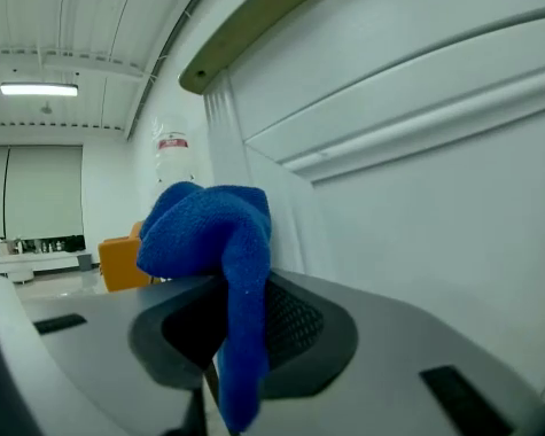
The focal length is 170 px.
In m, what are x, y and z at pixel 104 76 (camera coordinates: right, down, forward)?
(-2.305, -1.869, 1.183)

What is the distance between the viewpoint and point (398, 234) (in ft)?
0.309

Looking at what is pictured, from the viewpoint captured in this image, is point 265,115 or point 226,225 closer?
point 226,225

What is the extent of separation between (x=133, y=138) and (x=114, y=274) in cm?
333.3

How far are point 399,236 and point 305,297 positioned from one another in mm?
66

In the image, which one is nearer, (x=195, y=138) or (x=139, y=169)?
(x=195, y=138)

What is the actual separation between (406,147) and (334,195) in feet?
0.171

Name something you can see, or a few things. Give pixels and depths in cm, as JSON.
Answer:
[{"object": "blue cloth", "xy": [213, 231], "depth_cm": 8.6}, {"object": "fluted corner post", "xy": [222, 142], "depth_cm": 15.8}]

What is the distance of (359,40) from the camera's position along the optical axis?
2.79 inches

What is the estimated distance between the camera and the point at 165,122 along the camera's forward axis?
0.878 m

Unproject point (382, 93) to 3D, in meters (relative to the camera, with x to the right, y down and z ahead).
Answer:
(0.067, -0.068, 0.077)

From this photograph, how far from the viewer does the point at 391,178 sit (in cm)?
9.0

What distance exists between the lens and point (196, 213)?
0.275 feet

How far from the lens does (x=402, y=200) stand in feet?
0.294

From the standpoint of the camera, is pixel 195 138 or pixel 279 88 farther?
pixel 195 138

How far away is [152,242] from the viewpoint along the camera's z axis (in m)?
0.081

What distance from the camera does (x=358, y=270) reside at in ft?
0.366

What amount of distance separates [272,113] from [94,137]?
471.5 cm
